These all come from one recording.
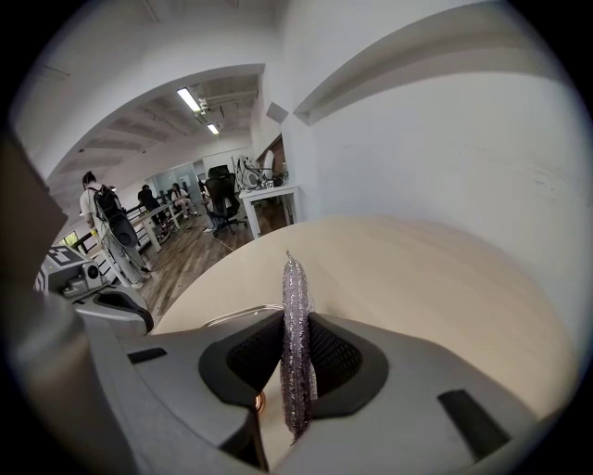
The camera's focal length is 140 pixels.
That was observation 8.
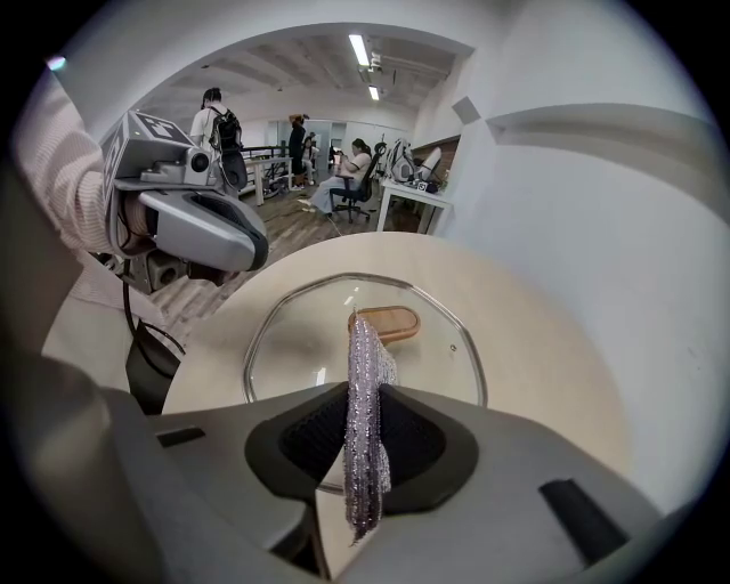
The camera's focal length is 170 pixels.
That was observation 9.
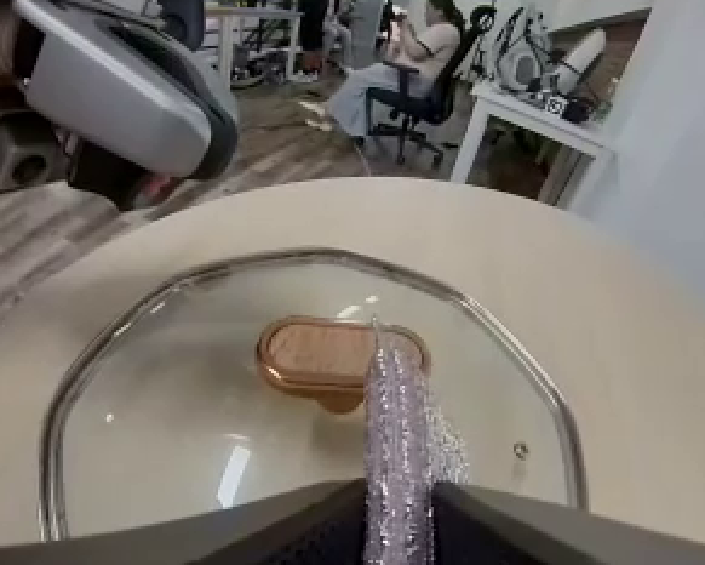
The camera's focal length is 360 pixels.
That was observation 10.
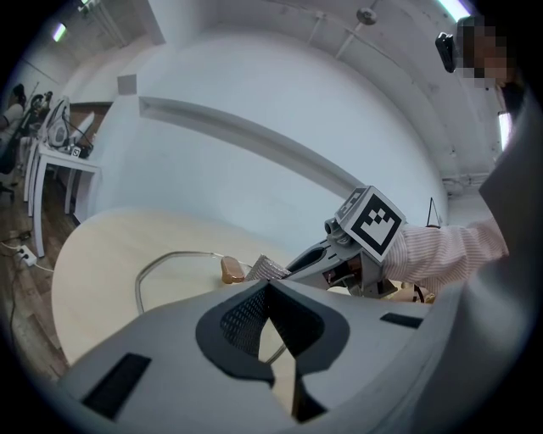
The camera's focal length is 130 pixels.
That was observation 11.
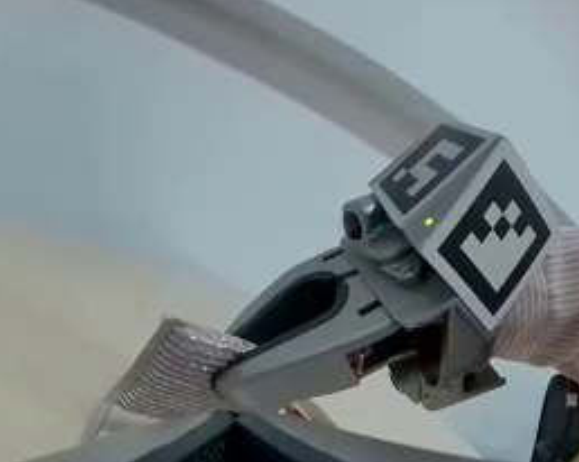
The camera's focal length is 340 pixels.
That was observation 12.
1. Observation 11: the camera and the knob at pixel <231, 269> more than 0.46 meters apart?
nope
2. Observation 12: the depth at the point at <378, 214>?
Seen from the camera, the point at <378, 214> lies at a depth of 0.20 meters.
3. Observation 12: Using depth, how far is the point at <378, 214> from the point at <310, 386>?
Taking depth into account, the point at <378, 214> and the point at <310, 386> are 0.10 meters apart.
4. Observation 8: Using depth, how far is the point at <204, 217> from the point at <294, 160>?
Measured in 3D, the distance from the point at <204, 217> to the point at <294, 160> is 3.60 meters.
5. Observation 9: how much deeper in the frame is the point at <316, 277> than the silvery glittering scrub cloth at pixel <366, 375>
Compared with the silvery glittering scrub cloth at pixel <366, 375>, the point at <316, 277> is farther from the lens by 0.20 meters.
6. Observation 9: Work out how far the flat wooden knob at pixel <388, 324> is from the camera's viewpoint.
The camera sees the flat wooden knob at pixel <388, 324> at a depth of 0.16 meters.
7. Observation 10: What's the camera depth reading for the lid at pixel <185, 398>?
The lid at pixel <185, 398> sits 0.20 meters from the camera.
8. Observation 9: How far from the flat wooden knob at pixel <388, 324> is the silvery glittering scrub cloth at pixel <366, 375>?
A string stretched from the silvery glittering scrub cloth at pixel <366, 375> to the flat wooden knob at pixel <388, 324> would measure 0.07 meters.
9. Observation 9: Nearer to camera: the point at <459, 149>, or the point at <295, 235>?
Weighing the point at <459, 149> against the point at <295, 235> for camera distance, the nearer is the point at <459, 149>.
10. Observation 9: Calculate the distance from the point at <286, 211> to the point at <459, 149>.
In the real scene, the point at <286, 211> and the point at <459, 149> are separated by 2.55 meters, point to point.
